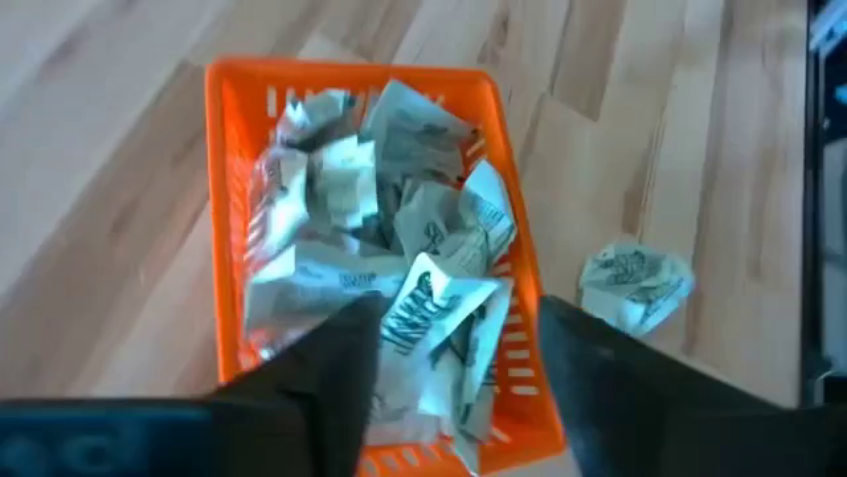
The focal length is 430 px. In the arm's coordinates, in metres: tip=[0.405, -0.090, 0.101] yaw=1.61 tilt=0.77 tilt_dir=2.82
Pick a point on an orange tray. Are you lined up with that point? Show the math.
Orange tray: pixel (252, 84)
Going straight down, the gripper lands at: (412, 340)
Error right in the picture ≈ -0.065 m
Error up in the picture ≈ 0.089 m
Picture right, in the arm's axes = (cos(yaw), sin(yaw)) = (cos(1.61), sin(1.61)) = (-0.039, 0.999)
Picture up, in the arm's axes = (-sin(yaw), cos(yaw)) = (-0.999, -0.039)
Move = error right * picture right + error up * picture up = -0.065 * (-0.039, 0.999) + 0.089 * (-0.999, -0.039) = (-0.086, -0.068) m
Target = tip + move = (0.405, -0.090) + (-0.086, -0.068) = (0.319, -0.158) m
Length of the move = sqrt((-0.086)^2 + (-0.068)^2) = 0.110 m
Lined up (within 0.02 m)? 0.110 >= 0.02, so no
